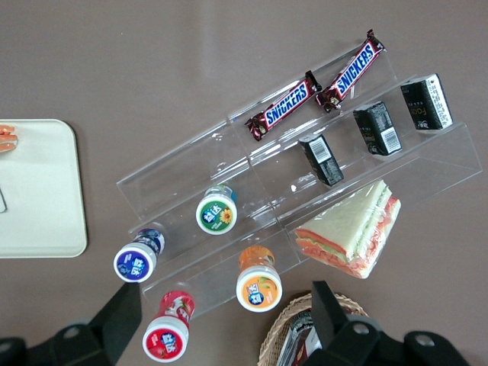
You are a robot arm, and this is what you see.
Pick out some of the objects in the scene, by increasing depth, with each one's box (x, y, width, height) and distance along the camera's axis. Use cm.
wrapped sandwich: [295, 180, 106, 98], 33.6 cm
small white bottle: [236, 246, 47, 67], 35.0 cm
small white bottle: [143, 291, 52, 72], 35.5 cm
small white bottle: [196, 185, 41, 50], 39.6 cm
black box: [400, 74, 52, 56], 40.0 cm
black box: [353, 101, 49, 55], 40.2 cm
small white bottle: [114, 228, 51, 54], 40.4 cm
black box: [299, 134, 45, 52], 40.8 cm
chocolate bar: [316, 30, 70, 83], 49.0 cm
chocolate bar: [246, 71, 76, 70], 49.4 cm
wrapped sandwich: [0, 124, 18, 28], 52.4 cm
chocolate bar: [274, 310, 39, 56], 54.7 cm
clear plastic tray: [117, 53, 364, 263], 56.4 cm
wicker basket: [258, 294, 110, 72], 56.6 cm
white tray: [0, 120, 87, 138], 56.8 cm

